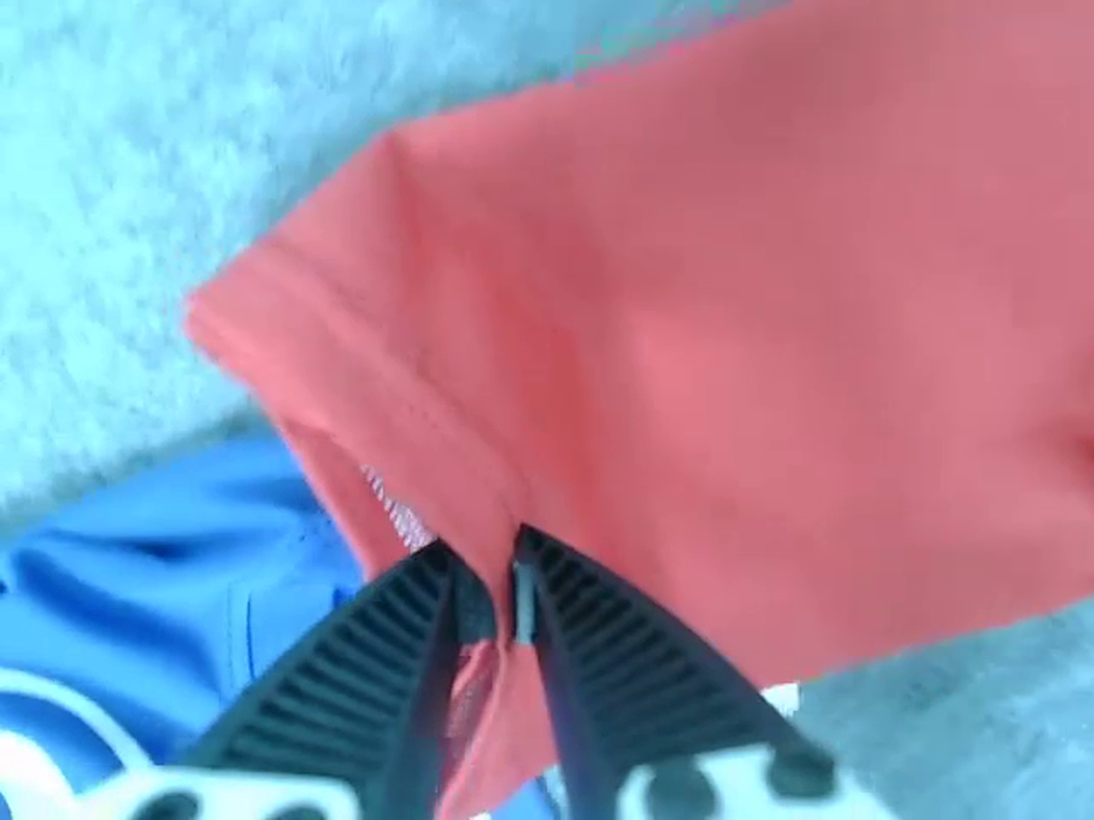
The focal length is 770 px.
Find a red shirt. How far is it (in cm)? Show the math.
Location: (770, 342)
Endpoints: (606, 72), (819, 673)
Size in pixels = sqrt((819 - 606)^2 + (673 - 72)^2) = 638 px
True size ≈ 13.7 cm
Depth = focal length * true size / size in pixels = 770 * 13.7 / 638 = 16.5 cm
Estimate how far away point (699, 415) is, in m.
0.163
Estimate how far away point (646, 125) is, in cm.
14.9
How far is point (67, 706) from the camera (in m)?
0.182
